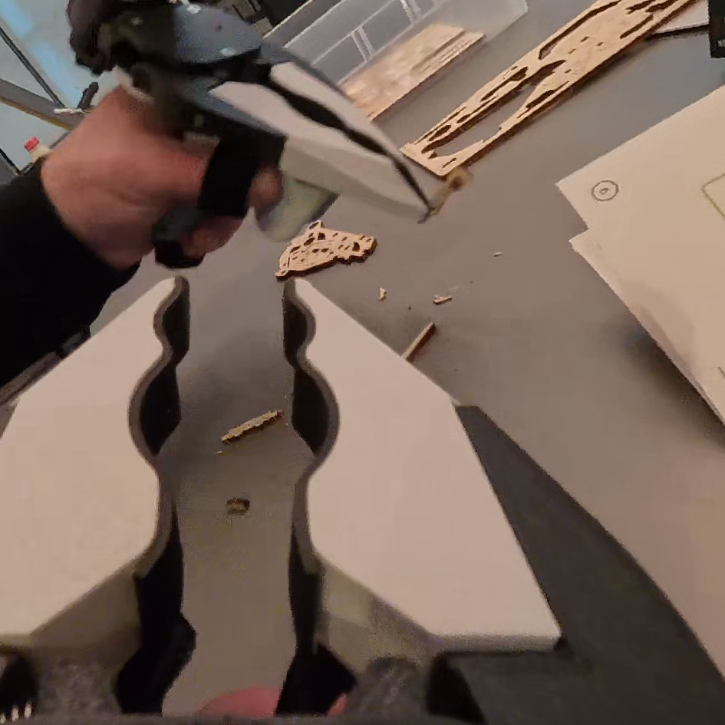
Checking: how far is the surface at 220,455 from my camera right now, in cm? The depth is 29.5 cm.
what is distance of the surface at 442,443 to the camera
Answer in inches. Around 3.6 in.
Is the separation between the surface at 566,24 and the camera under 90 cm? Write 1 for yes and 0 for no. 1
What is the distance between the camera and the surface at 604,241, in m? Around 0.190 m.
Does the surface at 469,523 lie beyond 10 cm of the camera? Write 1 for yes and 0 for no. 0
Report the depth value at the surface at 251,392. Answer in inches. Approximately 12.8 in.
